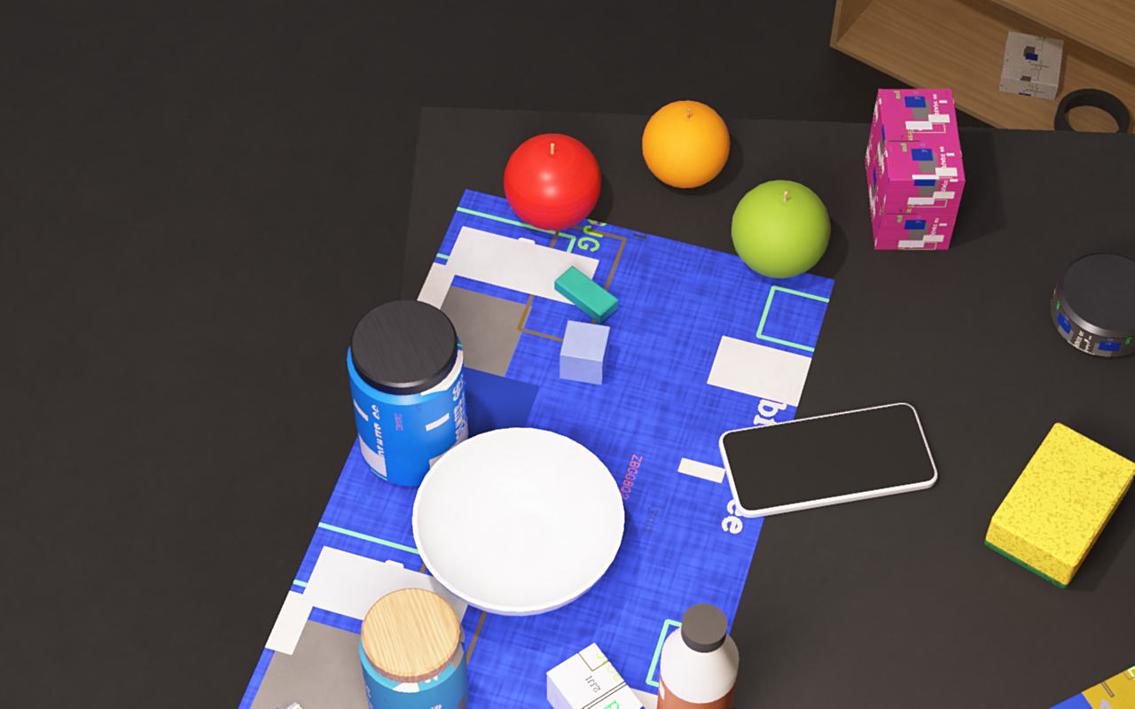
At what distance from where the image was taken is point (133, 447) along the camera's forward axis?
96.94 inches

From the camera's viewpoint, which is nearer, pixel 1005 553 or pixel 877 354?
pixel 1005 553

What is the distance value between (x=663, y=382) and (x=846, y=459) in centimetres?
15.9

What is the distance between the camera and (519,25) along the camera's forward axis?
285.4cm

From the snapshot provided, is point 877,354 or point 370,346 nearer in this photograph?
point 370,346

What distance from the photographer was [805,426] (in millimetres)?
1625

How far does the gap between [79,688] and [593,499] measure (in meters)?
0.943

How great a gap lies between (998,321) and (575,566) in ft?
1.363

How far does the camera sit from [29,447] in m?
2.463

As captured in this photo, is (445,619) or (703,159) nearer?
(445,619)

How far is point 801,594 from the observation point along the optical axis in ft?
5.089

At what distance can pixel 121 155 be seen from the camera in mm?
2719

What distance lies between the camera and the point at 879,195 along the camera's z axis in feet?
5.618

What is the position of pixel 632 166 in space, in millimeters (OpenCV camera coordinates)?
(56, -162, 1786)

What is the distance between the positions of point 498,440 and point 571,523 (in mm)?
83

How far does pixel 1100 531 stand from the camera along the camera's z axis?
1566 mm

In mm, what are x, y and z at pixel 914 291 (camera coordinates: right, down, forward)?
(285, -52, 1712)
